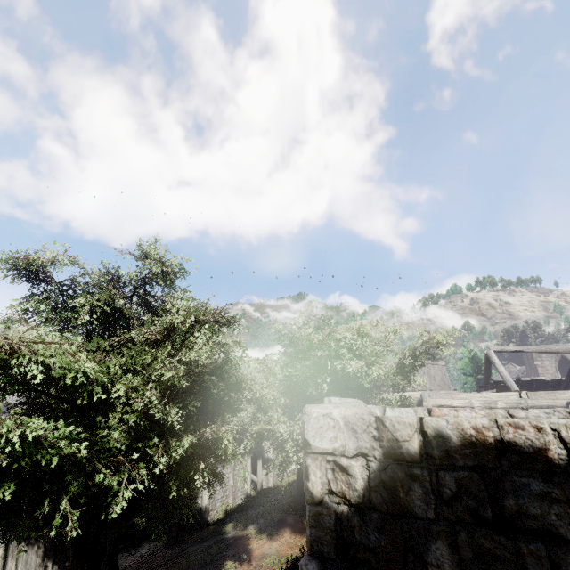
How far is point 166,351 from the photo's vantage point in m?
5.87

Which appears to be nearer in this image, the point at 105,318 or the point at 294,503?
the point at 105,318

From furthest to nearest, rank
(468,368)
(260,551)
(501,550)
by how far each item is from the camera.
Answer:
1. (468,368)
2. (260,551)
3. (501,550)

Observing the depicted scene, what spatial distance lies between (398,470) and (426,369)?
34691 mm

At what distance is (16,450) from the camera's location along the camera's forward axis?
11.5 ft

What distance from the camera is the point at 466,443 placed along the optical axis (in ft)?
8.12

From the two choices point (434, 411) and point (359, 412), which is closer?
point (434, 411)

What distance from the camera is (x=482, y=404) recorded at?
615 inches

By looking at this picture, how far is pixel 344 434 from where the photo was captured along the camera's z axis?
2.87 m

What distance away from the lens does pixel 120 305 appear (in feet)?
20.0

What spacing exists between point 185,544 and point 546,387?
25.6m

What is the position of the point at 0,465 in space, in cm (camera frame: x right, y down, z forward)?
(-383, 243, 384)

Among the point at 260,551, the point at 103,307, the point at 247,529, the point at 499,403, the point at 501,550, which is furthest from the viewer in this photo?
the point at 499,403

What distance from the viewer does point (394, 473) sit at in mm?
2604

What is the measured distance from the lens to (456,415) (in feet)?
8.47

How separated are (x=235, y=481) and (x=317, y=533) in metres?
22.0

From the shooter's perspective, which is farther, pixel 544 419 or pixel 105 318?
pixel 105 318

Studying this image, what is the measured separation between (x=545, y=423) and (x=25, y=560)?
16.8 m

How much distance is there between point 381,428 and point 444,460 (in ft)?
1.82

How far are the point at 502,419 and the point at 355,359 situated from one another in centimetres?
857

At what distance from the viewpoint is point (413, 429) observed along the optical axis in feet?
8.73

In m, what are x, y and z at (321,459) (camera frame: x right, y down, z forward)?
(0.37, 1.76, 2.88)

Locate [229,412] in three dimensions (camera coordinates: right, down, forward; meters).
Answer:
(-1.34, 3.08, 6.87)
